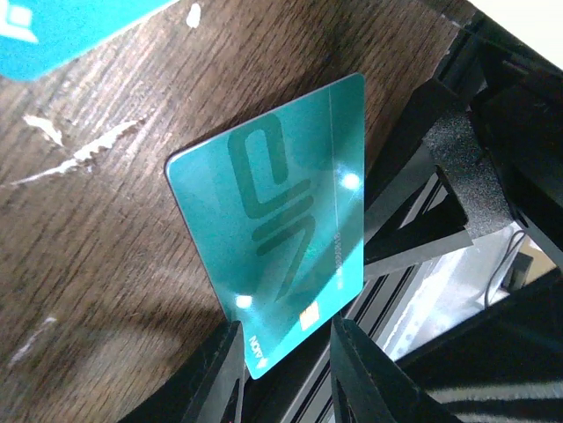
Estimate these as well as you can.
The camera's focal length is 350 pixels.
[INFO] distance, fingertips to the teal plastic credit card at 268,193: 0.042 m
[INFO] distance, fingertips to the blue card at 44,34: 0.083 m
